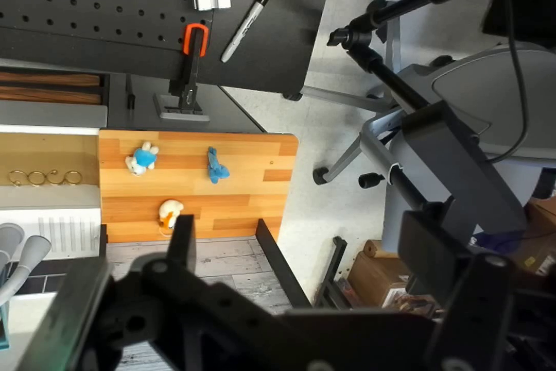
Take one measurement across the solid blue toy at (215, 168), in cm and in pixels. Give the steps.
Actual span: about 5.8 cm
Edges: (208, 153), (221, 178)
Apparent span = sqrt((221 - 208)^2 + (178 - 153)^2) = 28 px
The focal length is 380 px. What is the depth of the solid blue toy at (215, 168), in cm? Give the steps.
Distance from the camera = focal length * actual span / apparent span = 380 * 5.8 / 28 = 78.7 cm
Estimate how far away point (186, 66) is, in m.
0.67
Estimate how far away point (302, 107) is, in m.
1.37
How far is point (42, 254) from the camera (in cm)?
60.3
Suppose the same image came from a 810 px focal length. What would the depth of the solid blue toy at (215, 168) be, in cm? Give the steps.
Distance from the camera = focal length * actual span / apparent span = 810 * 5.8 / 28 = 167.8 cm
